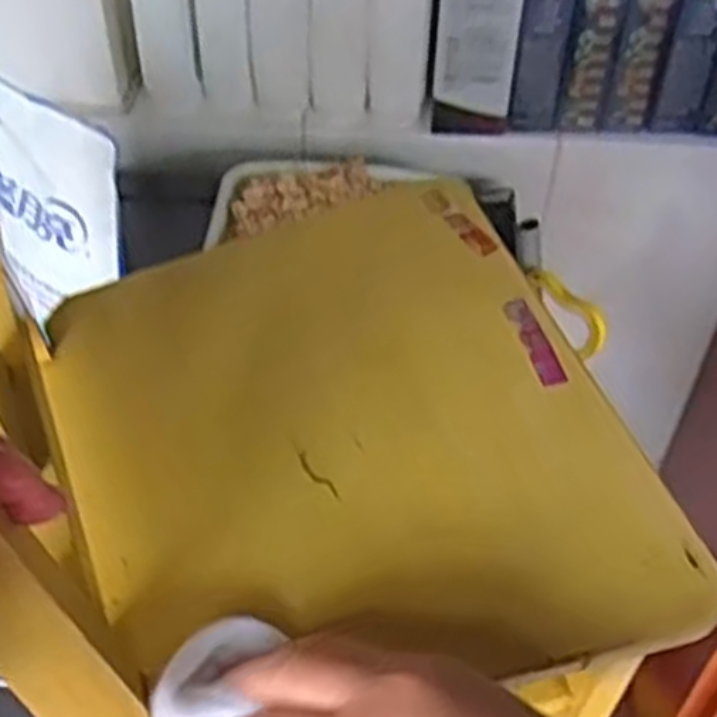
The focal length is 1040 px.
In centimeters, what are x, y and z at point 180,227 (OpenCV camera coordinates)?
(-18.5, -13.5, 109.1)

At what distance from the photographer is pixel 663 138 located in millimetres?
1017

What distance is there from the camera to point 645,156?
3.367 feet

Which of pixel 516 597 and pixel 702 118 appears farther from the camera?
pixel 702 118

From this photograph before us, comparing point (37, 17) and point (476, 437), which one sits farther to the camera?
point (37, 17)

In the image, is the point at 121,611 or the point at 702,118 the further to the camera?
the point at 702,118

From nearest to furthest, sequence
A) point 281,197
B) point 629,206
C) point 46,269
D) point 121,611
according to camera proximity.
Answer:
point 121,611, point 46,269, point 281,197, point 629,206

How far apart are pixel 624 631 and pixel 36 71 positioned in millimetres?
799

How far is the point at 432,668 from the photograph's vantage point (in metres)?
0.350

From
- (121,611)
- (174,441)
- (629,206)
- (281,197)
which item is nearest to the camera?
(121,611)

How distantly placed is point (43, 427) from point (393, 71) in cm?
65.5

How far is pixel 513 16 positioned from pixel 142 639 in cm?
70.0

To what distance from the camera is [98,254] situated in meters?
0.715

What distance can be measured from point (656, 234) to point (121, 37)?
55.4 cm

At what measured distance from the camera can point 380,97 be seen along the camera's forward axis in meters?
1.002

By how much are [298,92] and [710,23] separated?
36.5 centimetres

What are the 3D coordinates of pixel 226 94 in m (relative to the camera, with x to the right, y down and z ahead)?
(-0.128, -0.251, 1.022)

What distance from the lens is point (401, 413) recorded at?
1.656 feet

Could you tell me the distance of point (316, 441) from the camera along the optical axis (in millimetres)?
495

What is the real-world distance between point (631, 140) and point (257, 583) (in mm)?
706

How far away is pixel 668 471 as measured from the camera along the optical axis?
119.6cm

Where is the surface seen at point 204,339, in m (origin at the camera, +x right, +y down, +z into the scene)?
(-0.078, -0.009, 0.524)

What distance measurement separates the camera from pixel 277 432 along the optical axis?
1.631 feet
